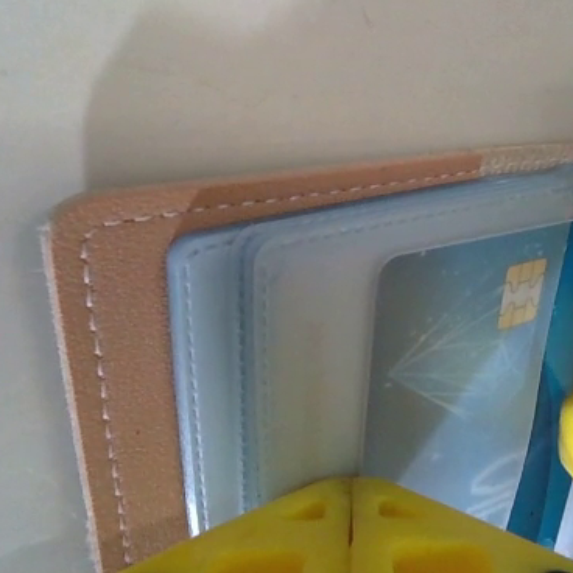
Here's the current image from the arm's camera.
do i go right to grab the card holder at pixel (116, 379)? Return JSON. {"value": false}
